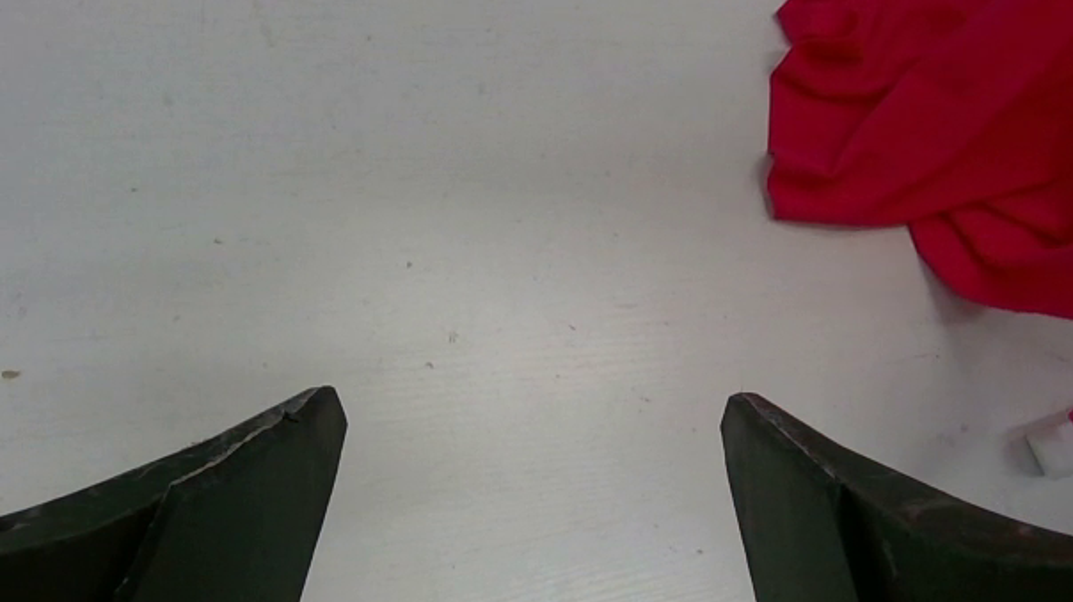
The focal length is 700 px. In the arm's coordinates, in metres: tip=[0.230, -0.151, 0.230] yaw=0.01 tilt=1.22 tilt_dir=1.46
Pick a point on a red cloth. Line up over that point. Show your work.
Red cloth: at (961, 110)
Going straight down, the gripper lands at: (413, 487)
Gap right in the image ≈ 0.330 m
Gap up in the image ≈ 0.244 m
Image right, in the arm's axes = (cos(yaw), sin(yaw)) = (cos(0.01), sin(0.01)) = (1.000, 0.010)
Image up, in the arm's axes = (-sin(yaw), cos(yaw)) = (-0.010, 1.000)
Move = gap right × image right + gap up × image up = 0.330 × (1.000, 0.010) + 0.244 × (-0.010, 1.000) = (0.328, 0.247) m
Goal = tip + move = (0.230, -0.151) + (0.328, 0.247) = (0.558, 0.096) m
Distance to move = √(0.328² + 0.247²) = 0.411 m
Lined up before moving (within 0.02 m)? 0.411 ≥ 0.02, so no
